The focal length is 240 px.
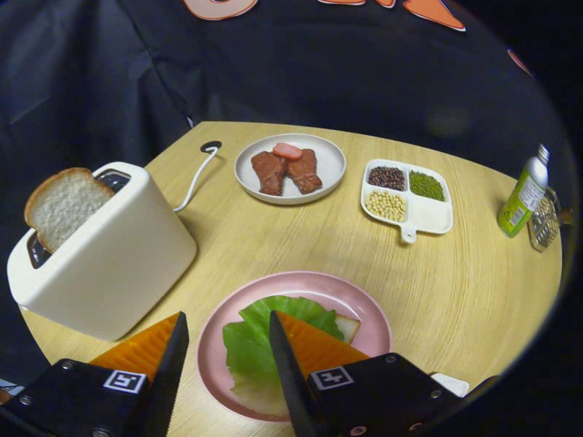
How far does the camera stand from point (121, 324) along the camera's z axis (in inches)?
8.68

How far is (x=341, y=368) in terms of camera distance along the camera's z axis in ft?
0.237

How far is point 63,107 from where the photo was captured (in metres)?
0.485

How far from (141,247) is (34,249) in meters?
0.137

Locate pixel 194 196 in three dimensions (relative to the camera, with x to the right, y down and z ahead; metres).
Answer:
(-0.188, -0.049, 0.439)

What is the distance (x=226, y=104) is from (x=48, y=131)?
744 mm

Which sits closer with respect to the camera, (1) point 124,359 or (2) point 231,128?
(1) point 124,359

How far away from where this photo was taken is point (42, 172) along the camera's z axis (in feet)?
1.609

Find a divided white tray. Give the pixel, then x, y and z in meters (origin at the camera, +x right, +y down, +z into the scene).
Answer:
(431, 219), at (0.227, 0.002, 0.338)

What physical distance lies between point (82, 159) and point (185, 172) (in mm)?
603

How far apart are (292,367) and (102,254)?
0.203m

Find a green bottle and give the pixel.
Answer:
(521, 196)

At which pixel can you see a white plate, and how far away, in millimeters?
[320, 180], 430 millimeters

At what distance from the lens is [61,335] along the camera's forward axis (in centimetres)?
21.5

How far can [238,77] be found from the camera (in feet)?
2.394

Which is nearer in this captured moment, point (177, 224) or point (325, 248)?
point (177, 224)

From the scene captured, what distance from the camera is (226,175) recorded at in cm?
47.7

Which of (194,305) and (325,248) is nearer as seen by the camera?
(194,305)

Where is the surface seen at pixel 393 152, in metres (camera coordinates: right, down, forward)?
(0.241, -0.165, 0.495)

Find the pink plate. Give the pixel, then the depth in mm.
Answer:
[372, 310], 237 mm

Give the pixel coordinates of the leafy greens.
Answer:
(258, 336)

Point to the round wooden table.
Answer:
(456, 289)

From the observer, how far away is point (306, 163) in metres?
0.447
